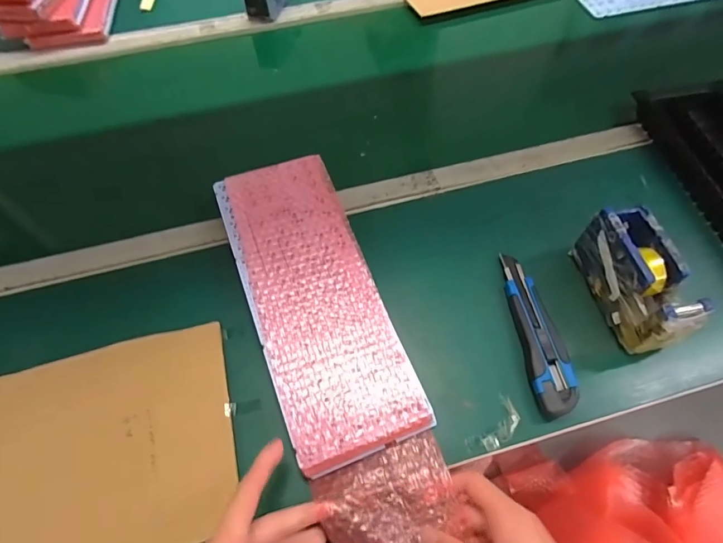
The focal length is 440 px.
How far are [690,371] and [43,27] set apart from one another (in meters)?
1.01

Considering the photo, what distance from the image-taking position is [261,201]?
51.7cm

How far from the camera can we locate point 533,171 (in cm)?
56.1

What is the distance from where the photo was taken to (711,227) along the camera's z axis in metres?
0.52

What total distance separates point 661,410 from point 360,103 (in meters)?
1.26

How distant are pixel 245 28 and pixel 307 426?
68.8 centimetres

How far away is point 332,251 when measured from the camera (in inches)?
18.93

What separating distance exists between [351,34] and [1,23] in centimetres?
60.2

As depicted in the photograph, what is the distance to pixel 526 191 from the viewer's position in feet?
1.83

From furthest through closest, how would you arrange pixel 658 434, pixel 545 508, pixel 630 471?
pixel 658 434 → pixel 630 471 → pixel 545 508

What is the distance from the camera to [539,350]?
426 mm

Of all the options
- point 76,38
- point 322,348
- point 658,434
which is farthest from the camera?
point 658,434

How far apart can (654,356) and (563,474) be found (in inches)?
27.12

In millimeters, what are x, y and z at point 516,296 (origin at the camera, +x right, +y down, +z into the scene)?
(164, 26, 461)

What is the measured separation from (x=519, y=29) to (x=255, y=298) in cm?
78.0

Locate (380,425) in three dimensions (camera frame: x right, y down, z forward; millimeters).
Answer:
(17, 136, 386)

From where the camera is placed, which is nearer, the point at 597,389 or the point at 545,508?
the point at 597,389

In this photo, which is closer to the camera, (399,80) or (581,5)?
(581,5)

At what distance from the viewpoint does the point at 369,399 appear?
397 mm

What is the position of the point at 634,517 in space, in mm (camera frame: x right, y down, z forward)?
(569, 513, 912)

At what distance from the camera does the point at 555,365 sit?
0.42 m

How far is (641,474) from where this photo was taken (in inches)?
40.51
